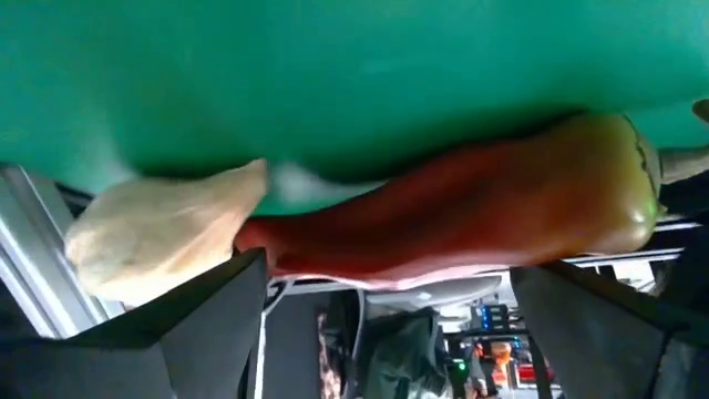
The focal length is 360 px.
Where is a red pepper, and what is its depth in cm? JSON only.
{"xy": [535, 200], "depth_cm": 9.0}
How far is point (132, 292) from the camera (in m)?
0.108
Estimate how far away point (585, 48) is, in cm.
7.5
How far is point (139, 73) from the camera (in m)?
0.082
